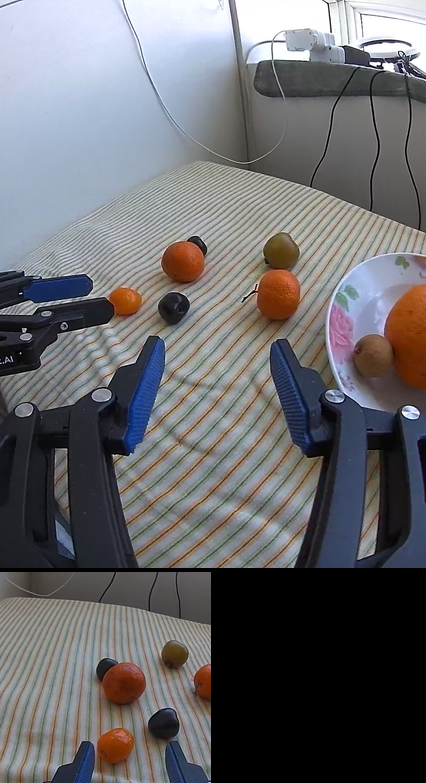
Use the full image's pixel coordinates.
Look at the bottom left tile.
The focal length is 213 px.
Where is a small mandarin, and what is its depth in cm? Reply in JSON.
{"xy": [115, 745], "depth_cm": 14.0}
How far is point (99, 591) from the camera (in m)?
0.474
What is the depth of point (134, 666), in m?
0.189
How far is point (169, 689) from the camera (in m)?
0.225
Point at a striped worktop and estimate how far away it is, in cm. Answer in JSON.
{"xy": [13, 676], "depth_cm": 19.1}
